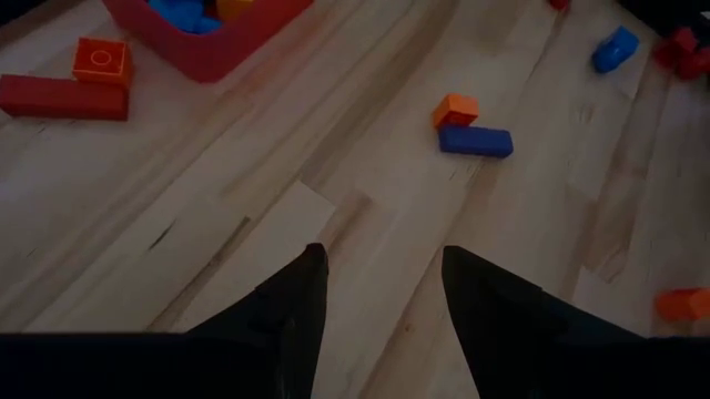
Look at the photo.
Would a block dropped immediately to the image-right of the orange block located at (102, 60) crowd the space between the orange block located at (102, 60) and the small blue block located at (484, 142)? Yes.
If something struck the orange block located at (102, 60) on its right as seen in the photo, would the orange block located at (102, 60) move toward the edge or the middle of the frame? The edge.
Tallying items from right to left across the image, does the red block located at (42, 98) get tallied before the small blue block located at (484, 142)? No.
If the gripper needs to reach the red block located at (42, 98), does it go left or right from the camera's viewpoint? Left.
